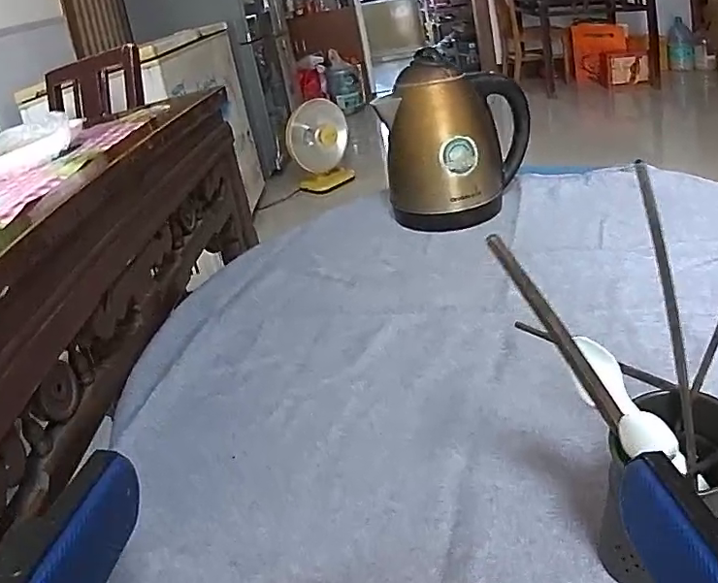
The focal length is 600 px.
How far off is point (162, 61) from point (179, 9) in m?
1.25

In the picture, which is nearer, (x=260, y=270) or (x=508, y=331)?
(x=508, y=331)

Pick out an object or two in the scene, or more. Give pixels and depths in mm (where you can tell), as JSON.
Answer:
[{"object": "holder", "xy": [714, 496]}, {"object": "spoon", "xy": [609, 375], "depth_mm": 287}]

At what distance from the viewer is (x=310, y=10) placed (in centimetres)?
418.3

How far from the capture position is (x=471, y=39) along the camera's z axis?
4.50 meters

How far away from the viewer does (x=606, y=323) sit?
523 millimetres

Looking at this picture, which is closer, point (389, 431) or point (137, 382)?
point (389, 431)

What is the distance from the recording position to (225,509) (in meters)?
0.41

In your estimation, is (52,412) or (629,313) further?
(629,313)

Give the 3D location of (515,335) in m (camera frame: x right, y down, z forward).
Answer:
(0.145, 0.041, 0.537)

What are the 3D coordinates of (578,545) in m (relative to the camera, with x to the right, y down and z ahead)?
(0.135, 0.157, 0.327)

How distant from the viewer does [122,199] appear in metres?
0.64

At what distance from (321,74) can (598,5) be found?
206.6 centimetres

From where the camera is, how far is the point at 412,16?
14.703 ft

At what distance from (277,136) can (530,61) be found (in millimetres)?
2264

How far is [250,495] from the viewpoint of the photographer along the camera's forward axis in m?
0.42

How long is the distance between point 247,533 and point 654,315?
0.41 meters

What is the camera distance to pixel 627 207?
726 millimetres
